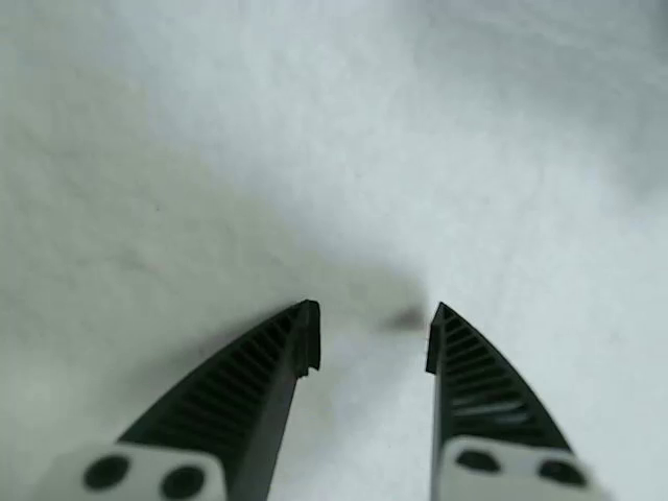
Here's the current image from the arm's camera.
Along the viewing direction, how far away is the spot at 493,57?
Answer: Somewhere near 12.5 cm.
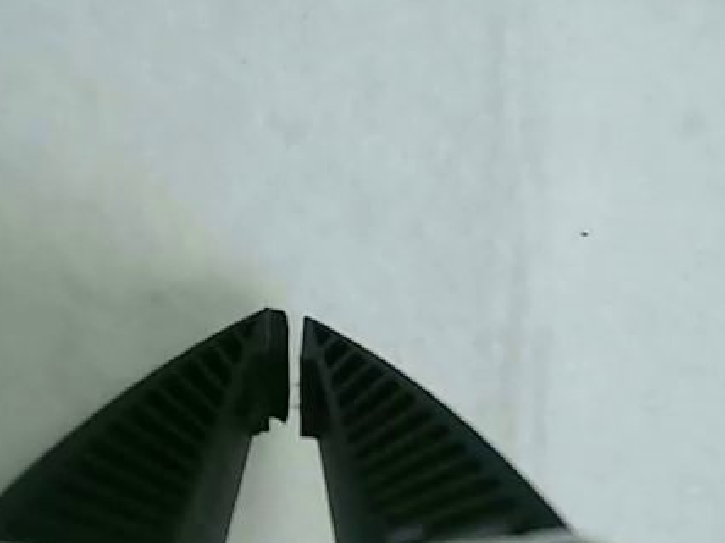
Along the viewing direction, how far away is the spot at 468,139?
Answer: Somewhere near 14.1 cm.
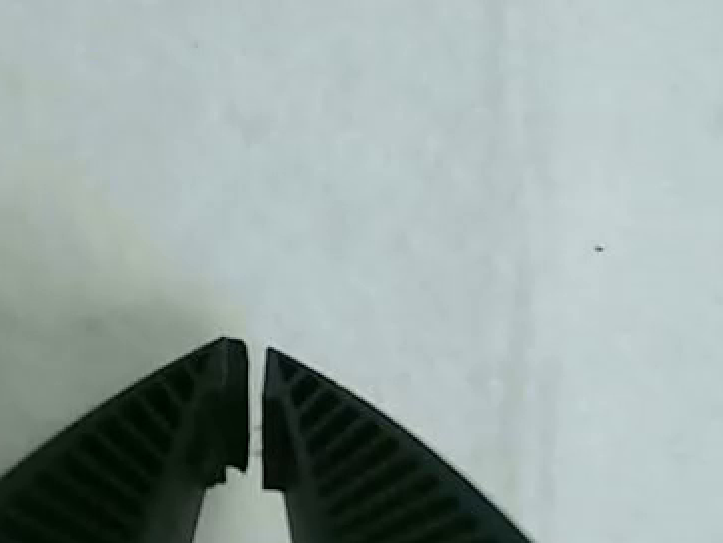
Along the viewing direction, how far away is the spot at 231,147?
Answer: Somewhere near 13.4 cm.
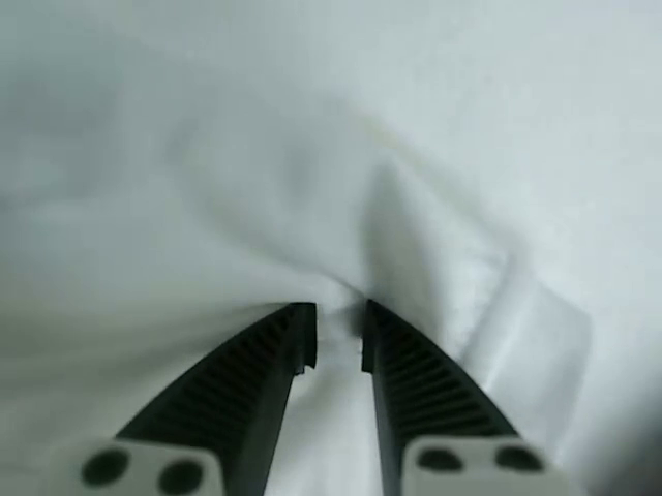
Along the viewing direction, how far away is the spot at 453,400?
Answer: Somewhere near 9.3 cm.
